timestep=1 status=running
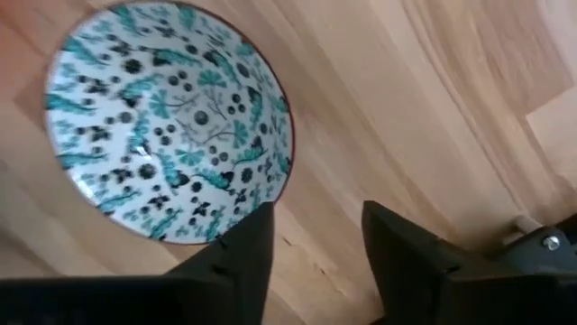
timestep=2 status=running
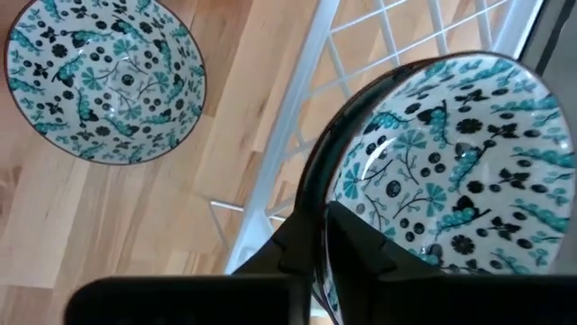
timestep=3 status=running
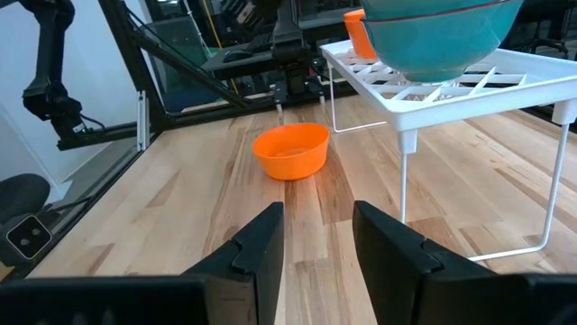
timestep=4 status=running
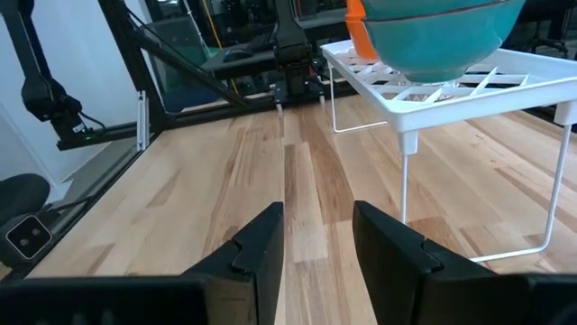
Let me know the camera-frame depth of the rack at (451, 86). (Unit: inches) 8.8 inches
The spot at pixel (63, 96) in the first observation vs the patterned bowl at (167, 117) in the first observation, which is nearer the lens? the spot at pixel (63, 96) in the first observation
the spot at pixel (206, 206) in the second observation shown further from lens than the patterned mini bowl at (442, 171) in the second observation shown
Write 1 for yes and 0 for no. 1
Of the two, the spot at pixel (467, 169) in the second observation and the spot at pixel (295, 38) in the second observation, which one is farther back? the spot at pixel (295, 38) in the second observation
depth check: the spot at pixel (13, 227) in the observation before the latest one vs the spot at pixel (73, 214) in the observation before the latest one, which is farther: the spot at pixel (73, 214) in the observation before the latest one
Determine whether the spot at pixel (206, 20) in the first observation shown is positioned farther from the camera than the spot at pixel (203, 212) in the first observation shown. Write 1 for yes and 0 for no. 0
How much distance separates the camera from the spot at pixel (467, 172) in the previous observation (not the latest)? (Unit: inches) 14.5 inches
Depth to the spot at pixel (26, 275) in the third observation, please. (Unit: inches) 14.0 inches
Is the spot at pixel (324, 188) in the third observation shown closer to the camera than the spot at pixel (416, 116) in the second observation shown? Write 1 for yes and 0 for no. 0
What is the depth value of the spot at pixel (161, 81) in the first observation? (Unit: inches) 6.5 inches
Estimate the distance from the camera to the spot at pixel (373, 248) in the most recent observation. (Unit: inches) 3.3 inches
